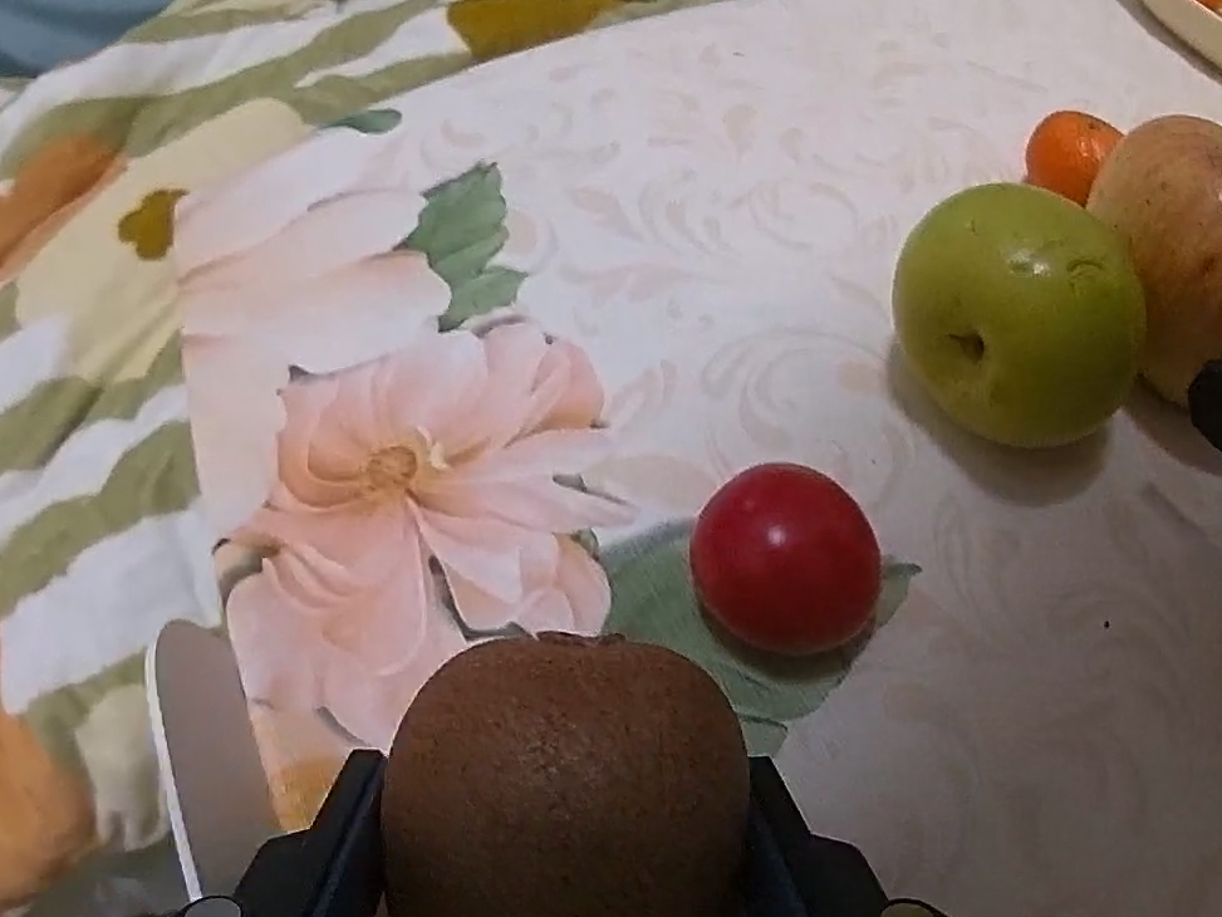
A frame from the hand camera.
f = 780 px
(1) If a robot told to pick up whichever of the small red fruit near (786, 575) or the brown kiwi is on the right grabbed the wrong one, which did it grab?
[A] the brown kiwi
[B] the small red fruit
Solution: [A]
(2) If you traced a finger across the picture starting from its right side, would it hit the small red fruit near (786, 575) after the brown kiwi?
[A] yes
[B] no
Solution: [B]
